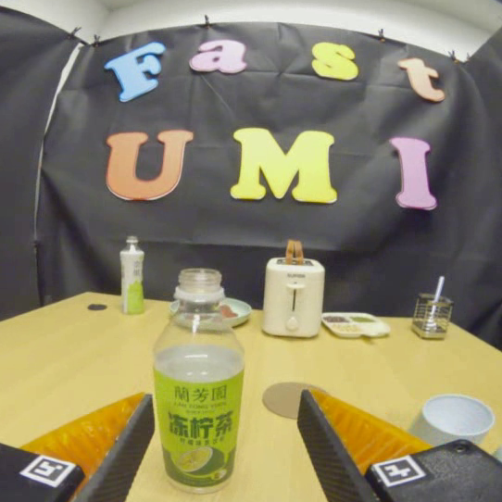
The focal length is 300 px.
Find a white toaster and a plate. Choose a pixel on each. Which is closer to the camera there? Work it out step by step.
White toaster: pixel (294, 281), depth ≈ 56.6 cm
Plate: pixel (236, 307), depth ≈ 73.8 cm
Compare the depths: 56.6 < 73.8
Closer to the camera: white toaster
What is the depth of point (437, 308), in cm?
55.5
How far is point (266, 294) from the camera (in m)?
0.600
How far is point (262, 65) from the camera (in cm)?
81.1
